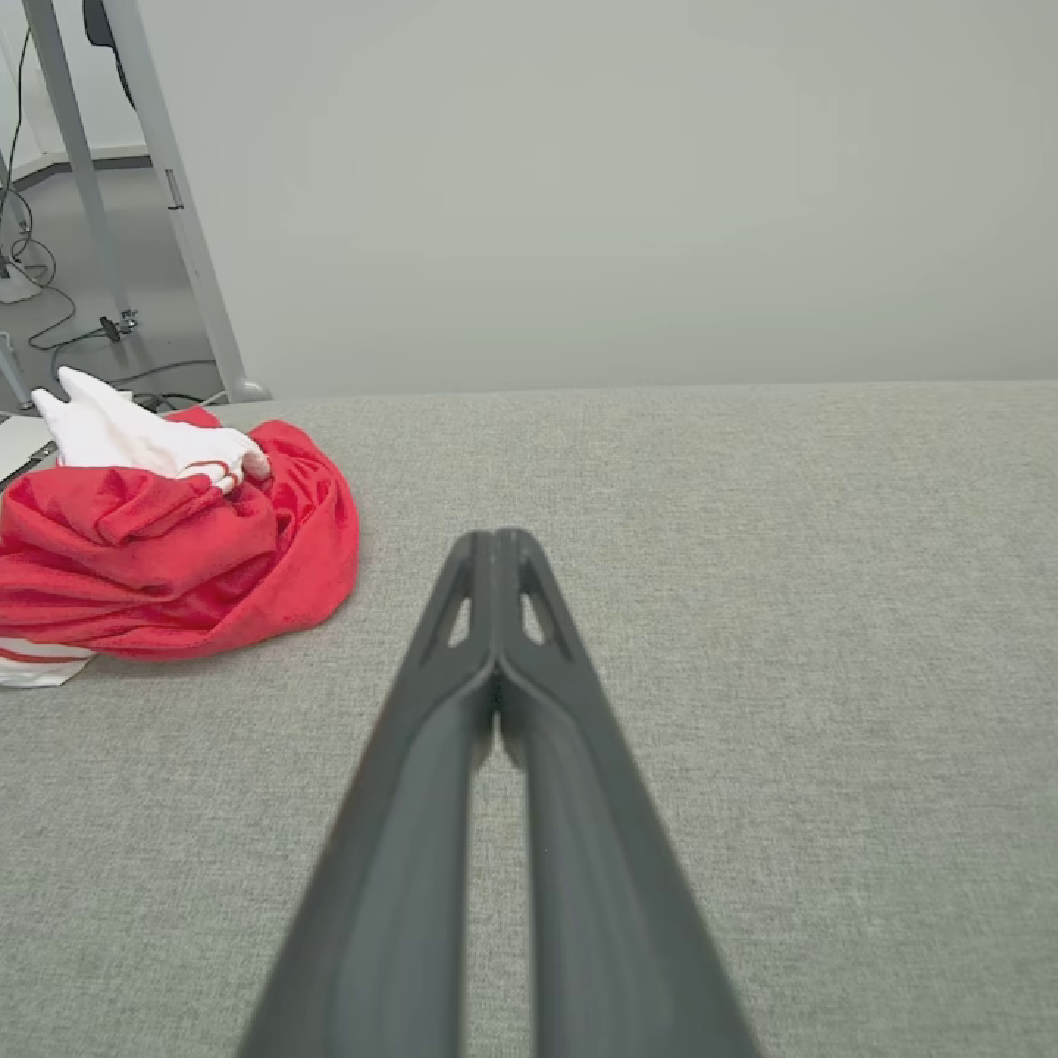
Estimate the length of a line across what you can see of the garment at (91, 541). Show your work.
True span ≈ 7.3 cm
Endpoints: (79, 467), (111, 654)
Span in pixels = √((111 - 79)² + (654 - 467)²) = 190 px
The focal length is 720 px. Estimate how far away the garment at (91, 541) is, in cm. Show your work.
Depth = focal length × true span / span in pixels = 720 × 7.3 / 190 = 27.7 cm
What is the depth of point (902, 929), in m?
0.195
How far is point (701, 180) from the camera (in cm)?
57.0
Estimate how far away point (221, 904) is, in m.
0.219
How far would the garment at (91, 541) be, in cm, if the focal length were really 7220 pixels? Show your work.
Depth = focal length × true span / span in pixels = 7220 × 7.3 / 190 = 277.4 cm
